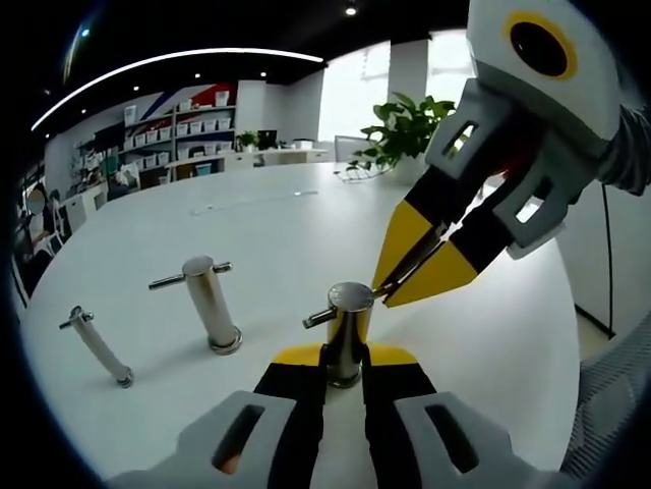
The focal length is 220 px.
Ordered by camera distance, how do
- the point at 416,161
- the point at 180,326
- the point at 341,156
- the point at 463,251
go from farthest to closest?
the point at 341,156 → the point at 416,161 → the point at 180,326 → the point at 463,251

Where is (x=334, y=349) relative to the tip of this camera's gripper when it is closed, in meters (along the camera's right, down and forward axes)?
(-0.006, -0.010, -0.018)

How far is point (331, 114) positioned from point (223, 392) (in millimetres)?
4493

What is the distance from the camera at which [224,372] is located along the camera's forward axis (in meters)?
0.11

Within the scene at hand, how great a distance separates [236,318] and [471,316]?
0.20 m

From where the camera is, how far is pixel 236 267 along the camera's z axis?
8.23 inches

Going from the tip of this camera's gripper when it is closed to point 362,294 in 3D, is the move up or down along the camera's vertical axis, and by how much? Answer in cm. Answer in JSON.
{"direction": "up", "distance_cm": 3.9}

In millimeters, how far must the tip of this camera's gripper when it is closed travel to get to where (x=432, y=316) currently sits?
92

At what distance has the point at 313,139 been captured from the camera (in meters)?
4.20

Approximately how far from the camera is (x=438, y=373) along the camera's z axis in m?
0.12

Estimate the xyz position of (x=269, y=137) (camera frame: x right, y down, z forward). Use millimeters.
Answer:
(-1207, -1941, 3228)

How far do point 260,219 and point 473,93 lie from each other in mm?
328

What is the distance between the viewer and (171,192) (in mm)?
528

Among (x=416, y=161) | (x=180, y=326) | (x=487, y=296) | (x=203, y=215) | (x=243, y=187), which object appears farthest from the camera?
(x=416, y=161)

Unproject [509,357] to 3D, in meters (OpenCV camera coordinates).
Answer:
(0.139, 0.088, 0.118)

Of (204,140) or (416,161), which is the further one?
(204,140)

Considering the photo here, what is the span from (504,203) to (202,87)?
597.3 centimetres

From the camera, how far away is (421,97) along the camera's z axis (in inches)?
80.48

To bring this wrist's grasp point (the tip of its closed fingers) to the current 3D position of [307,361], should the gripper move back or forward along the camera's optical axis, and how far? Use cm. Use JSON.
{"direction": "back", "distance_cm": 3.2}

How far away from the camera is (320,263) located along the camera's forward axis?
0.23m

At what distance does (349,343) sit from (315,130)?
4816 millimetres

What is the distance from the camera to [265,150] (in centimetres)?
305.2

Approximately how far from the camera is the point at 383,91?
8.538 ft

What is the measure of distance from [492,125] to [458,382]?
0.15m

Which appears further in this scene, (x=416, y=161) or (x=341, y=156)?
(x=341, y=156)

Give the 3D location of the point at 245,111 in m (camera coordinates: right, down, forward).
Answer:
(-2.252, -3.326, 4.074)
